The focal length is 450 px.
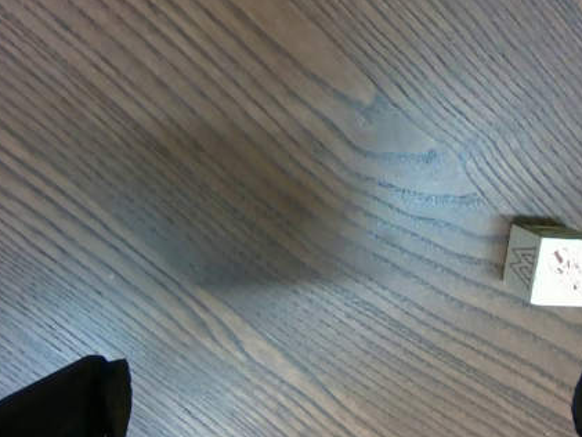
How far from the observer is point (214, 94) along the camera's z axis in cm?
20.2

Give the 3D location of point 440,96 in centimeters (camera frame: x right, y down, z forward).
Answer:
(6.9, -5.6, 20.2)

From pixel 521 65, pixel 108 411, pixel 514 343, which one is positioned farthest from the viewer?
pixel 514 343

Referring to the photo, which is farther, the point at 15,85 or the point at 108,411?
the point at 15,85

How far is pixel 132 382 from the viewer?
0.751 feet

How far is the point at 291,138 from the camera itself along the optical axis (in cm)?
20.5

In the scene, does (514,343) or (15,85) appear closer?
(15,85)

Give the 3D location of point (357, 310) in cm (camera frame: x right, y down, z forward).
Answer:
(3.3, 4.6, 22.2)

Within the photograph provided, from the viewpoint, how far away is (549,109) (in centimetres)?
20.2

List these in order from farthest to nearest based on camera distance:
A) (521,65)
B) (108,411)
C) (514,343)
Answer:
(514,343)
(521,65)
(108,411)

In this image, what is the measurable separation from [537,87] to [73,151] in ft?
0.70

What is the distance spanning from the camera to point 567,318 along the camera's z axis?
223mm

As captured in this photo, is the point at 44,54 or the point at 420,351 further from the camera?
the point at 420,351

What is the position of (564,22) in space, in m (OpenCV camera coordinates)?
(0.126, -0.090, 0.195)

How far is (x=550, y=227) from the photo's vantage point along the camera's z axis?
0.682 ft

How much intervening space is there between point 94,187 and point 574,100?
0.23 metres

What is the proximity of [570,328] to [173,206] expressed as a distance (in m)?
0.21

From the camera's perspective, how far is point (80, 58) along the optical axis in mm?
199

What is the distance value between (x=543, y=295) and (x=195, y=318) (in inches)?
6.39

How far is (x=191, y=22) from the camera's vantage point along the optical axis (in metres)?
0.20

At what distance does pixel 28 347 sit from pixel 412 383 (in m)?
0.19

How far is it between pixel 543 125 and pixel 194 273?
7.13 inches

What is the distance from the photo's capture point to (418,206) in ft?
0.69
